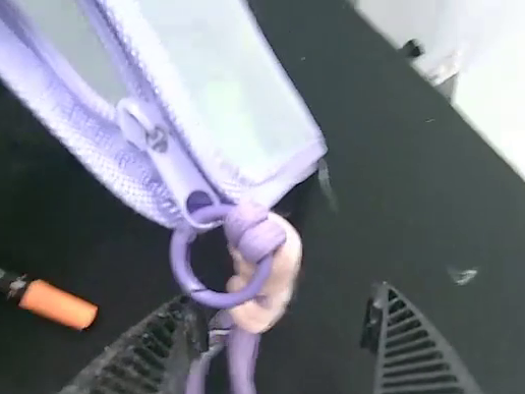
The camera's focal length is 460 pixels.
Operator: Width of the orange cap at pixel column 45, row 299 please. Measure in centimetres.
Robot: 1.1
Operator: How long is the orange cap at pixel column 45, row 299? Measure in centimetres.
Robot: 2.7
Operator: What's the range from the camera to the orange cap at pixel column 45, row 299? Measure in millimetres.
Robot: 178
